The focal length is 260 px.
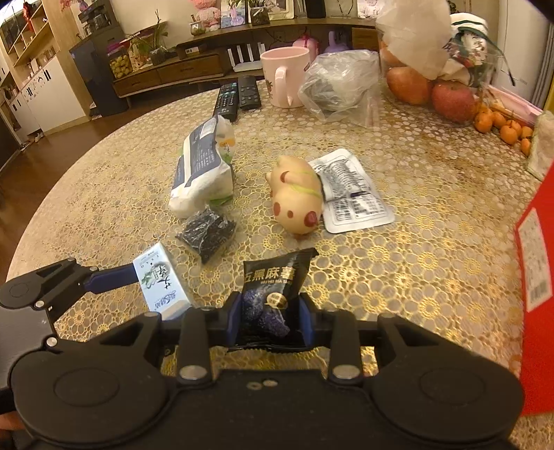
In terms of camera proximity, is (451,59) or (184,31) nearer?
(451,59)

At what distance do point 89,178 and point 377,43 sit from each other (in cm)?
145.6

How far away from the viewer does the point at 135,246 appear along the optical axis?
0.879ft

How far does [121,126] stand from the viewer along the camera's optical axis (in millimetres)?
1796

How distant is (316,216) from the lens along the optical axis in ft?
0.728

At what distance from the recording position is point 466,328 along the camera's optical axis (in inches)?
6.28

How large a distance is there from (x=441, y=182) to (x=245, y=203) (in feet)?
0.763

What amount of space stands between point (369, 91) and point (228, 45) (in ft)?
5.252

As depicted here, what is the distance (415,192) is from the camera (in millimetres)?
258

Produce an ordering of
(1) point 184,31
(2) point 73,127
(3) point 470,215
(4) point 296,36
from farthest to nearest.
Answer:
(2) point 73,127 > (1) point 184,31 > (4) point 296,36 > (3) point 470,215

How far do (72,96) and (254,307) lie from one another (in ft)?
10.845

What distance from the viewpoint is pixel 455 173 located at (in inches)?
10.54

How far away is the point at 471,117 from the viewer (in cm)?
31.7

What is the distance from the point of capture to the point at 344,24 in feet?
3.487

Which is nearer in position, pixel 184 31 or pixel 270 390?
pixel 270 390

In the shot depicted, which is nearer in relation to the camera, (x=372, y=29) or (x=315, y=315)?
(x=315, y=315)

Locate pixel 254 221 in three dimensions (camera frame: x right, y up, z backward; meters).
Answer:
(-0.023, 0.003, -0.263)

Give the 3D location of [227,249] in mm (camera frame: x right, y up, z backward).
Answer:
(-48, -23, -245)

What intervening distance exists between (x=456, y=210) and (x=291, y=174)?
18.4cm

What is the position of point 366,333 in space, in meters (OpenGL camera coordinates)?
(0.033, -0.039, -0.084)

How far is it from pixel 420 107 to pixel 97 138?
7.825 feet

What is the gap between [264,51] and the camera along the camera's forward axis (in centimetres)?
145.0

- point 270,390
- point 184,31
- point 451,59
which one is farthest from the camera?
point 184,31
